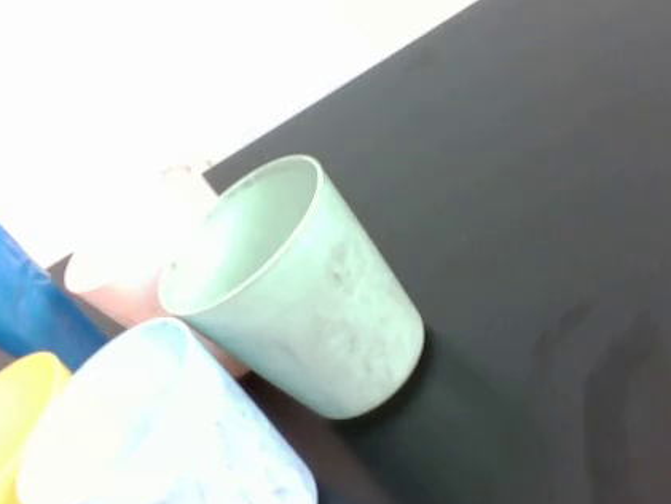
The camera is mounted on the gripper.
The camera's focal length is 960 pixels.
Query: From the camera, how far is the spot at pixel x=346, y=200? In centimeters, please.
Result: 45.2 cm from the camera.
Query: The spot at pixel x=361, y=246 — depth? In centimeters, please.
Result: Depth: 32.1 cm.
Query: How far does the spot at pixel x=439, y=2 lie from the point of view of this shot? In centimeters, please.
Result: Roughly 54.2 cm from the viewpoint.
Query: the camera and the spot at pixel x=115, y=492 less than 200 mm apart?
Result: nope
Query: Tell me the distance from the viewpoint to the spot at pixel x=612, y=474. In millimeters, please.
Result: Estimated at 262 mm.
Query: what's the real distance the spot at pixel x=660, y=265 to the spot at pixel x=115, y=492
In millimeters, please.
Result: Just about 177 mm.
